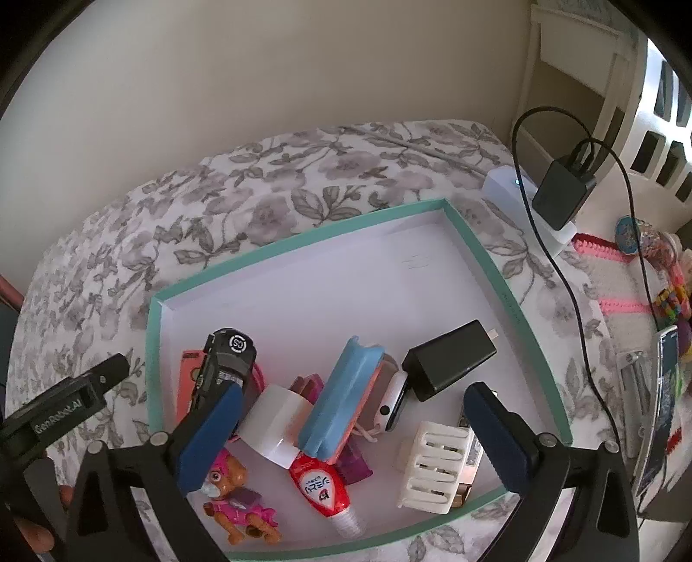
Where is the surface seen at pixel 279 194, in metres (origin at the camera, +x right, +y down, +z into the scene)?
(-0.080, -0.124, 0.272)

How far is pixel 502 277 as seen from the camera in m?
0.18

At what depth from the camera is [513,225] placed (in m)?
0.24

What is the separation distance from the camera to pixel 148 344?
18.0cm

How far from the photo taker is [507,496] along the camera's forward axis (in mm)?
131

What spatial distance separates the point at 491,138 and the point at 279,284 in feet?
1.29

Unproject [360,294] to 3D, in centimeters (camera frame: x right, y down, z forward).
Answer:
(0.7, -0.8, 21.3)

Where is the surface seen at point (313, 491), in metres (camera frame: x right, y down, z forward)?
(-0.023, 0.115, 0.133)

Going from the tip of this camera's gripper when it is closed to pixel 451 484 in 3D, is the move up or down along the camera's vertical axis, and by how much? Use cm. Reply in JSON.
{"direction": "down", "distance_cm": 5.6}

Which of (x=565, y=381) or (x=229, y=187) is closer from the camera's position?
(x=565, y=381)

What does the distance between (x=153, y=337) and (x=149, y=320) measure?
0.052 feet

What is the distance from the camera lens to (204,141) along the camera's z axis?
1.202 feet

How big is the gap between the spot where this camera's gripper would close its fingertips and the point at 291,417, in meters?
0.04

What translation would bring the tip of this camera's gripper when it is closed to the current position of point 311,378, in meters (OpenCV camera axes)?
(-0.027, 0.013, 0.044)

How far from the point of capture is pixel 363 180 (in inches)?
11.04

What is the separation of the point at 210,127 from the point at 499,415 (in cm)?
53.7

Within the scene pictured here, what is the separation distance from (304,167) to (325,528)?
37.1 centimetres

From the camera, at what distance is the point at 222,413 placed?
84mm

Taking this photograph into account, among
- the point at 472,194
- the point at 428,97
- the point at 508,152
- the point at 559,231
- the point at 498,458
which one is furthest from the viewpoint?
the point at 428,97

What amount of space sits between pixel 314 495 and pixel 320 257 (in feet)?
0.62

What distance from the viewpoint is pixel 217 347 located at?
147mm

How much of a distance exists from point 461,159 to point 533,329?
237 mm

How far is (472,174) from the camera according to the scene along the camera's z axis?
0.28m

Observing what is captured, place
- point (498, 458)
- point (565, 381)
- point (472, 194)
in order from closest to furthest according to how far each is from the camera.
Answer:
1. point (498, 458)
2. point (565, 381)
3. point (472, 194)

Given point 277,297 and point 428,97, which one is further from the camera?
point 428,97

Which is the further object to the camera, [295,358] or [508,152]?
[508,152]

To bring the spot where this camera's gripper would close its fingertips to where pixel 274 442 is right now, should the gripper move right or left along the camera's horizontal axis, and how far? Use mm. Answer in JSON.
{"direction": "left", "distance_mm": 42}
